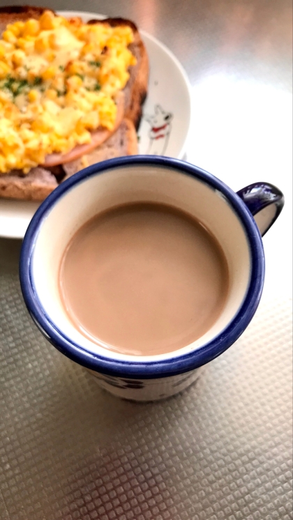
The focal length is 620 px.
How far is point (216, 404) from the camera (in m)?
0.301
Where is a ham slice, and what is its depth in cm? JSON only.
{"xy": [91, 145], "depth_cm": 34.9}
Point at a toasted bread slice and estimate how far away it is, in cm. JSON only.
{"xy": [137, 72], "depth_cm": 36.8}
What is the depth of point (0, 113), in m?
0.345
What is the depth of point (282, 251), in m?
0.347
